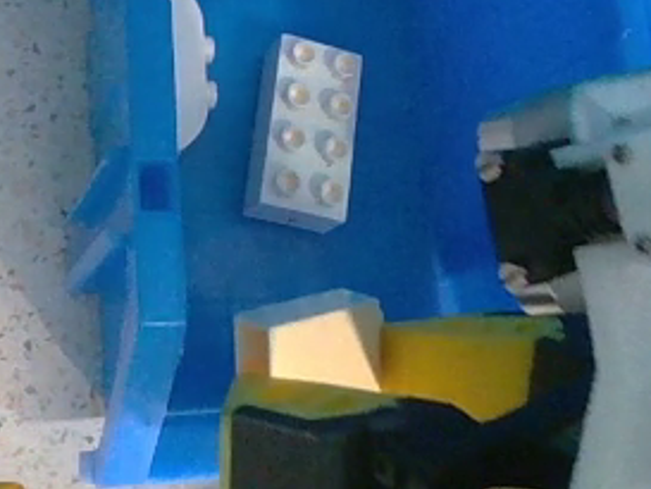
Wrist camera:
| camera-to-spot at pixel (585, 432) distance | 167 millimetres |
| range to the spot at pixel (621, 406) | 160 millimetres |
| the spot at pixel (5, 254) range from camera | 294 millimetres |
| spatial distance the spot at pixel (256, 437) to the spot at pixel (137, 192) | 59 millimetres |
